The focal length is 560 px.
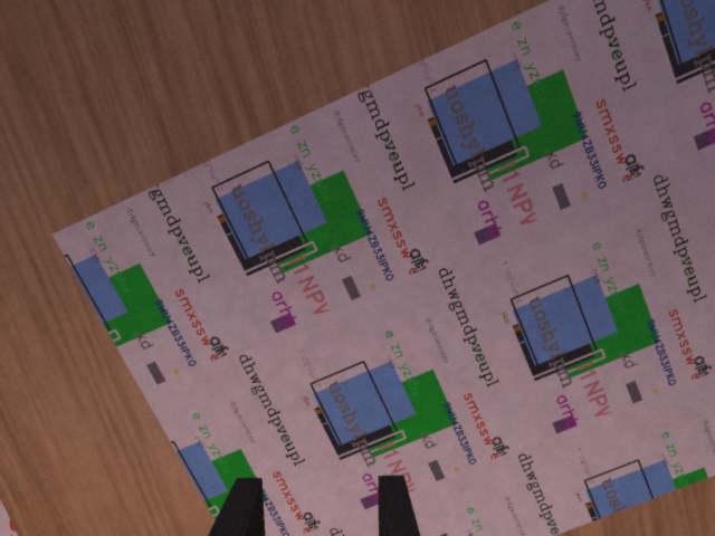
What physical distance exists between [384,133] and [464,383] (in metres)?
0.108

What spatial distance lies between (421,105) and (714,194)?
119 mm

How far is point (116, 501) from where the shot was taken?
246 millimetres

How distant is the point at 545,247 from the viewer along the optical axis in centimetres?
22.1

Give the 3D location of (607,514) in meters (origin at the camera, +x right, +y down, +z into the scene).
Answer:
(0.111, 0.109, 0.246)

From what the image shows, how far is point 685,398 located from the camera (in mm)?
234

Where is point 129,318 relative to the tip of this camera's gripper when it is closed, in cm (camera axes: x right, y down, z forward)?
(-8.5, -3.8, 9.5)

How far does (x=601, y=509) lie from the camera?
246mm

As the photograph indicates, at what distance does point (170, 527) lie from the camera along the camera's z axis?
9.80 inches

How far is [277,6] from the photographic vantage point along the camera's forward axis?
203mm

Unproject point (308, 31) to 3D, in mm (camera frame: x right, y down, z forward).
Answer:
(-18, -87, 205)

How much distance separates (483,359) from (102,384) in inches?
6.32

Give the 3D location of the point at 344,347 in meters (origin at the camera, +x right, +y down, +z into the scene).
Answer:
(-0.005, 0.033, 0.230)

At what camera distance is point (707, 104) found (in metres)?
0.209

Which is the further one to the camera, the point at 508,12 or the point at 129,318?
the point at 129,318

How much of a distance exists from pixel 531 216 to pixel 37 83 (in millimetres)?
195

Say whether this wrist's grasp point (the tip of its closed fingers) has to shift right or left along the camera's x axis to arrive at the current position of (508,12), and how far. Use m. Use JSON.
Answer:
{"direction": "right", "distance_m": 0.064}

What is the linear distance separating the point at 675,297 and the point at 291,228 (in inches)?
6.20

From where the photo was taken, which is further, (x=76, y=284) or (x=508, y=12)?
(x=76, y=284)

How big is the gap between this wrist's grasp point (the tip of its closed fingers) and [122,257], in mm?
139

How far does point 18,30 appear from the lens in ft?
0.673

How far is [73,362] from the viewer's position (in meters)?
0.233

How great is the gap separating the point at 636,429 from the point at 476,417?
2.70 inches
